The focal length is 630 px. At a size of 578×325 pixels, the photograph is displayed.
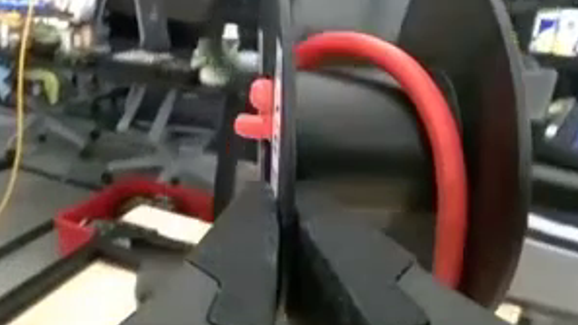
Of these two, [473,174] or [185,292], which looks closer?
[185,292]

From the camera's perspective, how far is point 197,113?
3.27 meters

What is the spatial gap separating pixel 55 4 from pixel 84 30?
21.6 cm

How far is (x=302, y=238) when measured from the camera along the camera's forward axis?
84 millimetres

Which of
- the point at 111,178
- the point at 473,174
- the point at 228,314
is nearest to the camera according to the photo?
the point at 228,314

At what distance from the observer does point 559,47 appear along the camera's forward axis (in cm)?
350.6

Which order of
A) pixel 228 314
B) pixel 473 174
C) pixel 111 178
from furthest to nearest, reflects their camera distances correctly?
1. pixel 111 178
2. pixel 473 174
3. pixel 228 314

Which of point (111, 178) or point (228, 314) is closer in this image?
point (228, 314)

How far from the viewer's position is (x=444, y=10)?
5.32 inches

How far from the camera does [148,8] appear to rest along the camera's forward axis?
2836mm

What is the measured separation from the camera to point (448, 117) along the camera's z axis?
0.12 m

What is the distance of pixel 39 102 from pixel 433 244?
3710 mm

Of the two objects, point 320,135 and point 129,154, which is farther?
point 129,154

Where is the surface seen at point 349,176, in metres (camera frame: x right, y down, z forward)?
(0.011, 0.002, 0.123)

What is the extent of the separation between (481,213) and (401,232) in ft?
0.05

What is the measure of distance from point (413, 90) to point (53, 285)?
641 millimetres

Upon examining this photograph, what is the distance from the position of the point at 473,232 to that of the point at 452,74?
0.03 meters

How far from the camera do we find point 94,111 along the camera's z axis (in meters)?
3.52

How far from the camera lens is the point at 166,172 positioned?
319.4 cm

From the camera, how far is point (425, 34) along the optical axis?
0.14 meters

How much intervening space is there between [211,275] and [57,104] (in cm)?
370.0

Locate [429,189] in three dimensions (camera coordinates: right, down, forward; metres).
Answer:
(0.026, 0.005, 0.126)

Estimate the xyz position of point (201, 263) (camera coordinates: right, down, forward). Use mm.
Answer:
(-10, 12, 73)
